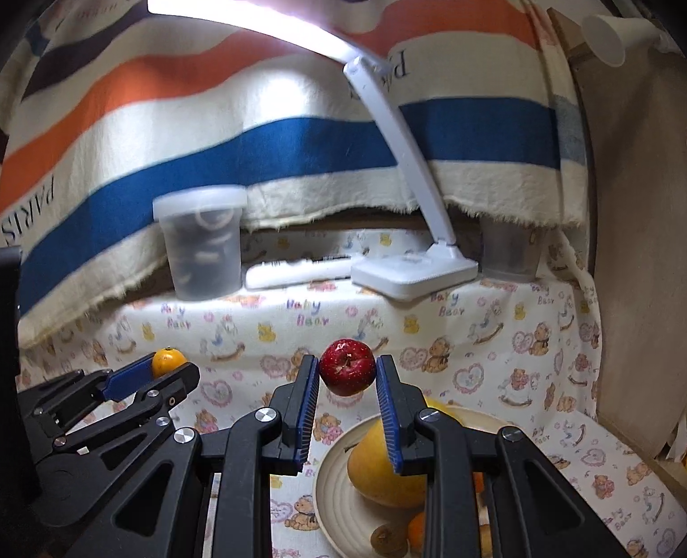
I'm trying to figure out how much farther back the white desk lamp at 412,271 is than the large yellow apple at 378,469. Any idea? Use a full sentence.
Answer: The white desk lamp at 412,271 sits deeper in the scene than the large yellow apple at 378,469, by 108 mm.
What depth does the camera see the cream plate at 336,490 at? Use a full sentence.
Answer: From the look of it, the cream plate at 336,490 is 174 mm from the camera.
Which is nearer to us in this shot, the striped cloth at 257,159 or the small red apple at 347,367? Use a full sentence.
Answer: In this photo, of the striped cloth at 257,159 and the small red apple at 347,367, the one closer to the camera is the small red apple.
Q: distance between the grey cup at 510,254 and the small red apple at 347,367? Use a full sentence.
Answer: A string stretched from the grey cup at 510,254 to the small red apple at 347,367 would measure 258 mm.
